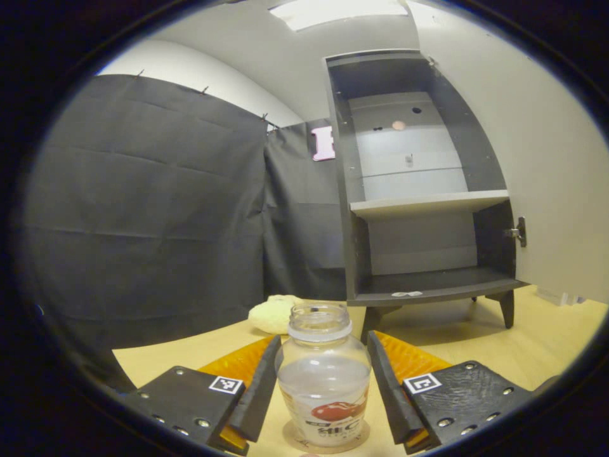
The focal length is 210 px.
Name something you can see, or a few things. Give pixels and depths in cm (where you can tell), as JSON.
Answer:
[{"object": "pale shelf", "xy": [427, 202], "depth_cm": 33.8}, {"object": "pale wooden worktop", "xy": [538, 346]}, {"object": "red-printed label", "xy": [339, 412]}, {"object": "round coaster", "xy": [327, 449]}]

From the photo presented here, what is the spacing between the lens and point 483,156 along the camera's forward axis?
0.338 meters

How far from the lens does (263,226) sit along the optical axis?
121.7 centimetres

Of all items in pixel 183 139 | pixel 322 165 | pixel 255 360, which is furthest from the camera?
pixel 322 165

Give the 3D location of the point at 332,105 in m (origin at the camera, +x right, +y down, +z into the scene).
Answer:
(0.064, -0.361, 0.428)

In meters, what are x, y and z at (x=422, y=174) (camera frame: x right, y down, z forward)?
(0.396, -0.210, 0.580)

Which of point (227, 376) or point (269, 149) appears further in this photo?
point (269, 149)

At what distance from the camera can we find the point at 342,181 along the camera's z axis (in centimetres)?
39.9

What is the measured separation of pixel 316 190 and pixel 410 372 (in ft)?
3.741

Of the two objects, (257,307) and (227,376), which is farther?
(257,307)

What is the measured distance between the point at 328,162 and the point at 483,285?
3.706 ft

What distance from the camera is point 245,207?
45.35 inches

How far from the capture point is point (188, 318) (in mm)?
764

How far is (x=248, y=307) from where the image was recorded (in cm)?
100.6

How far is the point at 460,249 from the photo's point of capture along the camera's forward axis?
0.511 metres

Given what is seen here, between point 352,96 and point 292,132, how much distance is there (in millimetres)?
762

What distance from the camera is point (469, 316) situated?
0.365m

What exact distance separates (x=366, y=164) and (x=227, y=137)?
3.141 feet
